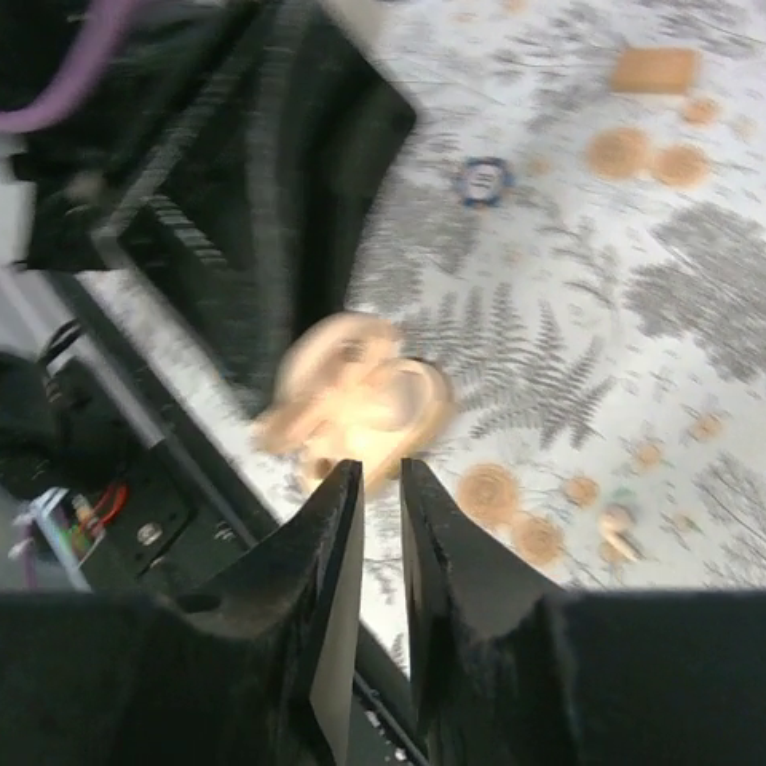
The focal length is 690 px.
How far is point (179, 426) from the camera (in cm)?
54.2
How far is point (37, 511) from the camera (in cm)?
57.9
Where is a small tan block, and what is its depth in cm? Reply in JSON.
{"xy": [658, 71], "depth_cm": 44.5}
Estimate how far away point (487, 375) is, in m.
0.449
